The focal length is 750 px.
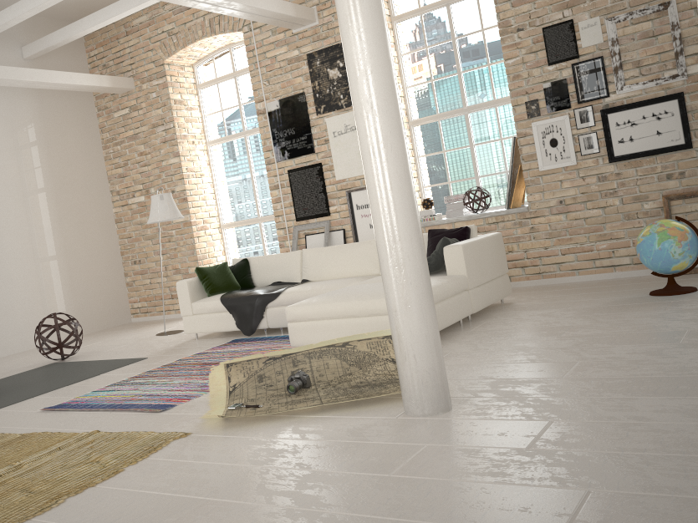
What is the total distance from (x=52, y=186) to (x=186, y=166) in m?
1.98

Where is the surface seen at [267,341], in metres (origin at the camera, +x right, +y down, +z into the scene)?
(-0.78, 0.77, 7.18)

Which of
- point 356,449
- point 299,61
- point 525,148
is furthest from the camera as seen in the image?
point 299,61

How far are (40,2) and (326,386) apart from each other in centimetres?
606

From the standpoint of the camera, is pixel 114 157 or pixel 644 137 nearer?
pixel 644 137

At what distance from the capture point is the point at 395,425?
3.78 meters

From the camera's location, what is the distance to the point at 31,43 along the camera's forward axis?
32.5 feet

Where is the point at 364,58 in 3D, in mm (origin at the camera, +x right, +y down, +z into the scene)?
(72, -1017, 3766)

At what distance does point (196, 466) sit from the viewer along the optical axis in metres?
3.51

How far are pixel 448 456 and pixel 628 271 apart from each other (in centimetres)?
531

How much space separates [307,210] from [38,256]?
385cm

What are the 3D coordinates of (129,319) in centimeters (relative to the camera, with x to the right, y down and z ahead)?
(-342, 92, 1132)

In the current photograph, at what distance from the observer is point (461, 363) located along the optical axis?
5025 mm

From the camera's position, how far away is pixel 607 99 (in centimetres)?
783

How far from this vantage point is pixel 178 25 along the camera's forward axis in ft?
33.5

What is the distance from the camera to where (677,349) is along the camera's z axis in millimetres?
4604

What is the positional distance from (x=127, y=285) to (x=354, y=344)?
704cm

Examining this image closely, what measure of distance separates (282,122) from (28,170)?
3.70 m

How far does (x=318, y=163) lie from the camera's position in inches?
371

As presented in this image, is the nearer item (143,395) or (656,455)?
(656,455)

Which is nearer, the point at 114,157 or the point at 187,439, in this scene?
the point at 187,439

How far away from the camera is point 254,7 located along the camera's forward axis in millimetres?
8058

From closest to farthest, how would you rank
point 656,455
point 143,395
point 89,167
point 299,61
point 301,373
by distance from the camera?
point 656,455, point 301,373, point 143,395, point 299,61, point 89,167
